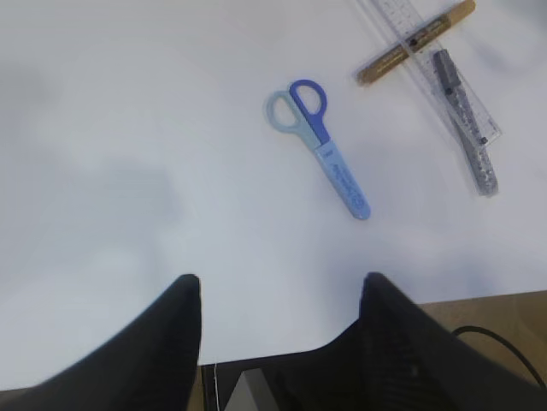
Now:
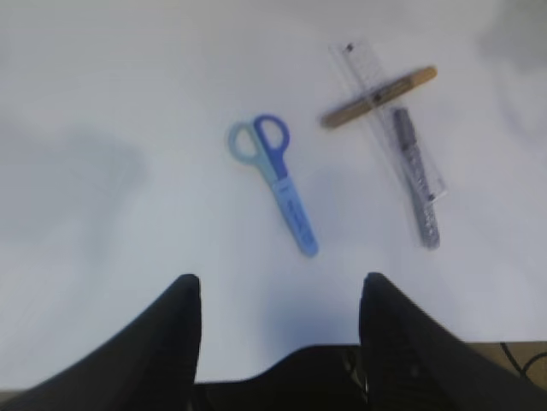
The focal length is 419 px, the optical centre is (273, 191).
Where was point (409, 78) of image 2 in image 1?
[446, 16]
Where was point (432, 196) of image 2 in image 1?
[483, 139]
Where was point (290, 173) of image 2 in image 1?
[332, 137]
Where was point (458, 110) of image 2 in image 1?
[503, 43]
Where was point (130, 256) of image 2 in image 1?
[186, 238]
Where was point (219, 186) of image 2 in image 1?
[262, 158]
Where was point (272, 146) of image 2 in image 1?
[310, 112]
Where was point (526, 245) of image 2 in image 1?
out of view
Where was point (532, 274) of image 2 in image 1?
out of view
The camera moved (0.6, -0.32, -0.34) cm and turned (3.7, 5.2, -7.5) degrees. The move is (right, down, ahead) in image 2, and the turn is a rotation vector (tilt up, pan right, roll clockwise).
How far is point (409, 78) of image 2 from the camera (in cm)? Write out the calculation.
Same point in image 1: (446, 16)
Lens distortion: small
With the camera's turn undone = (446, 16) rotated by (-3.7, -5.2, 7.5) degrees = (418, 72)
Shift in x = 418 - 409 = 9 px, too small to triangulate
Depth ≈ 38.4 cm
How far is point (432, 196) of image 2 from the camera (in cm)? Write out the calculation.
Same point in image 1: (483, 139)
Lens distortion: small
With the camera's turn undone = (483, 139) rotated by (-3.7, -5.2, 7.5) degrees = (440, 192)
Shift in x = 440 - 432 = 8 px, too small to triangulate
Depth ≈ 37.3 cm
